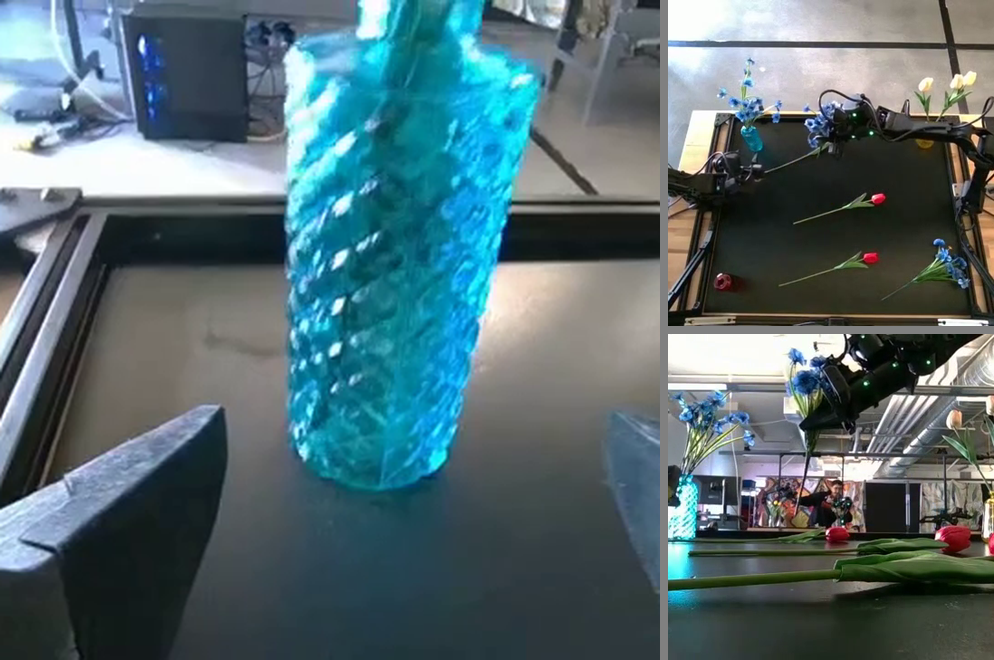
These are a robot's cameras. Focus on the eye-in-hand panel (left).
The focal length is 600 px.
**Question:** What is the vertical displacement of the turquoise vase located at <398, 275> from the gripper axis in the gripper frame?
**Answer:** up 2.3cm

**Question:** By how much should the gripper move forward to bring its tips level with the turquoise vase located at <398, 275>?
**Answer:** 3.0cm

